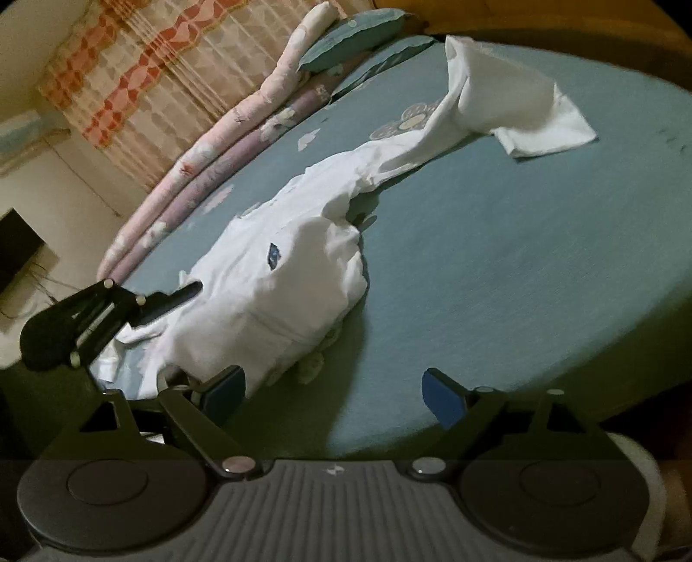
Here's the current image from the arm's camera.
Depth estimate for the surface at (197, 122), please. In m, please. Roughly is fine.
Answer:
2.25 m
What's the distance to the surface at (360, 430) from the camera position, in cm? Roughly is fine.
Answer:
20 cm
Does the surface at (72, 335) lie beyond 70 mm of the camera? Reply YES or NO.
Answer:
YES
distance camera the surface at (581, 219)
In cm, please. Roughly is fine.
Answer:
18 cm
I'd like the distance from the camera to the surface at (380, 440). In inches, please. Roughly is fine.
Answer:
7 in
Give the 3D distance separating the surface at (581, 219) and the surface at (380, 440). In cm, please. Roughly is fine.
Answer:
21 cm
